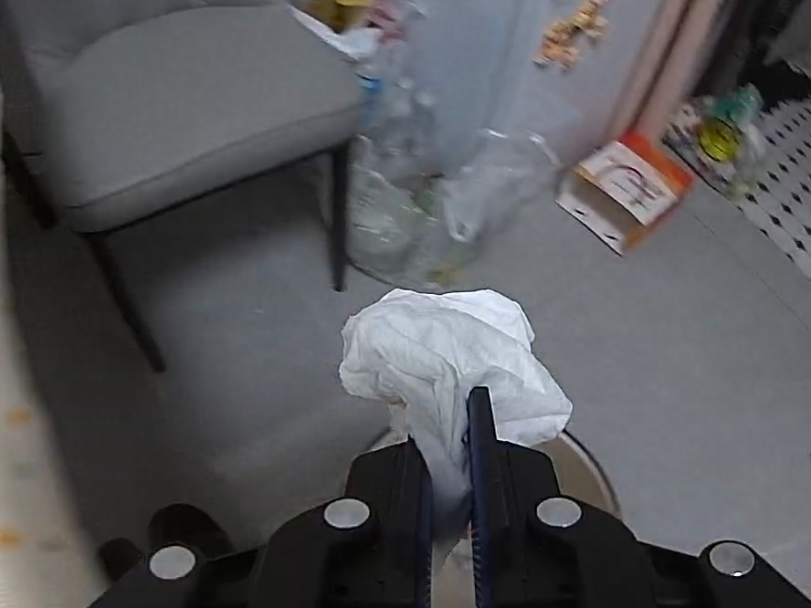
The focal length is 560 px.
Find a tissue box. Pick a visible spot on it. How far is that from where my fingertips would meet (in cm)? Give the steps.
Where the fingertips would meet: at (444, 411), depth ≈ 13.1 cm
Tissue box: at (630, 183), depth ≈ 119.5 cm
Ahead = object depth - fingertip depth = 119.5 - 13.1 = 106.4 cm
Right of the fingertips ≈ 41.2 cm
Down from the fingertips ≈ -21.6 cm
Distance = sqrt(ahead^2 + right^2 + down^2) = sqrt(106.4^2 + 41.2^2 + (-21.6)^2) = 116.1 cm
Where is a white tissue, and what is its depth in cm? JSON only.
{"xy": [417, 352], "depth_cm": 13.0}
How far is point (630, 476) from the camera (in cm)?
89.9
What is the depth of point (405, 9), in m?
1.024
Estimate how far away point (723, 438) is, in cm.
97.2
